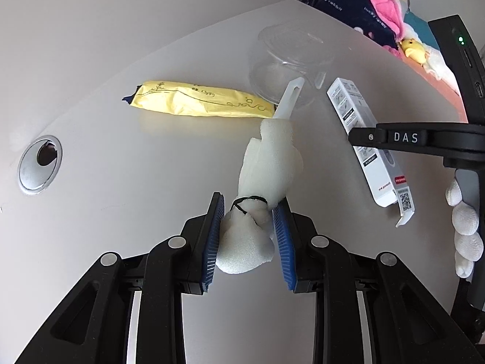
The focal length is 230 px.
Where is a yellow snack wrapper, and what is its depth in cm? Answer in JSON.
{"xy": [164, 96], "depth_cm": 18.7}
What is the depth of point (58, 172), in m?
0.152
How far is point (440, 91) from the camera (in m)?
1.023
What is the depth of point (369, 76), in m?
0.320
